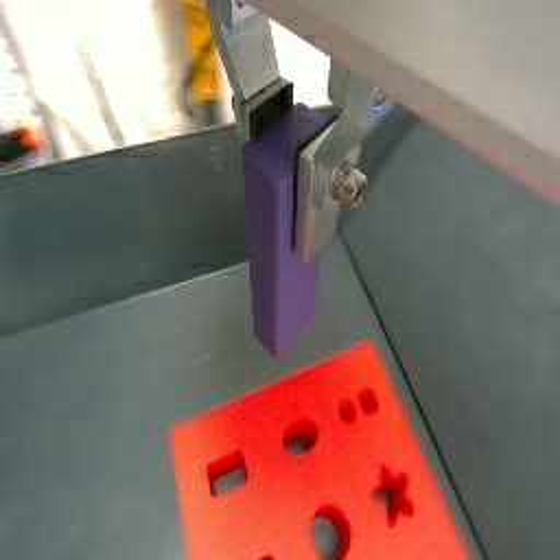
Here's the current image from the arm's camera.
the spot at column 219, row 390 distance from lens - 407 millimeters.
the spot at column 145, row 442 → the spot at column 101, row 429 length - 52 millimeters.
the spot at column 101, row 429 range from camera - 380 millimeters.
farther of the spot at column 145, row 442 and the spot at column 208, row 543 - The spot at column 145, row 442.
